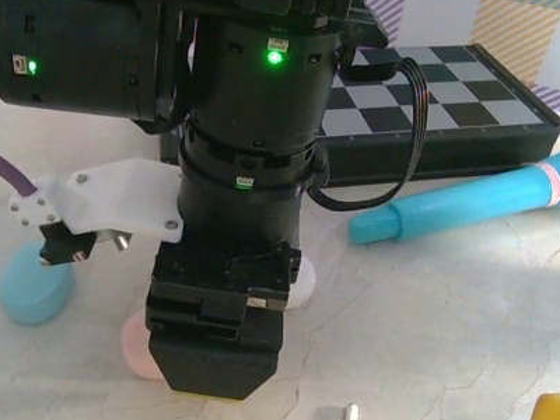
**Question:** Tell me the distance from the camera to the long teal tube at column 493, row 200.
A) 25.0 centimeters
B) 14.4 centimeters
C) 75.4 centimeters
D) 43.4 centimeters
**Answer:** D)

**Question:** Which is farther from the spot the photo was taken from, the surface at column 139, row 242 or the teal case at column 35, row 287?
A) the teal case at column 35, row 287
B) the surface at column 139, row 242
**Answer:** B)

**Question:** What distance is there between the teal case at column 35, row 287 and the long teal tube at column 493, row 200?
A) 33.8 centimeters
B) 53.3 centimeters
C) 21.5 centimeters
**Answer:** A)

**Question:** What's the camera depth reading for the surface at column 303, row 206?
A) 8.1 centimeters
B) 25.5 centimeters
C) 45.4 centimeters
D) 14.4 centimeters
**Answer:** C)

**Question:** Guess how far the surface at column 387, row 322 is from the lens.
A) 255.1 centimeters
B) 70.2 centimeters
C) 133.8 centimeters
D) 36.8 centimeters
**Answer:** D)

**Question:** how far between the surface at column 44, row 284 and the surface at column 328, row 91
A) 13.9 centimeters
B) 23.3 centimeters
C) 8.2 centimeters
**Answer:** B)

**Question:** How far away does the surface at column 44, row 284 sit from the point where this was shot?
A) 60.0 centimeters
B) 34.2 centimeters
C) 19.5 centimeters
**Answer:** B)

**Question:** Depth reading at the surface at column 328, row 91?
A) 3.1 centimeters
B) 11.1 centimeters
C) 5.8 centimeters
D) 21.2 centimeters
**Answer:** D)

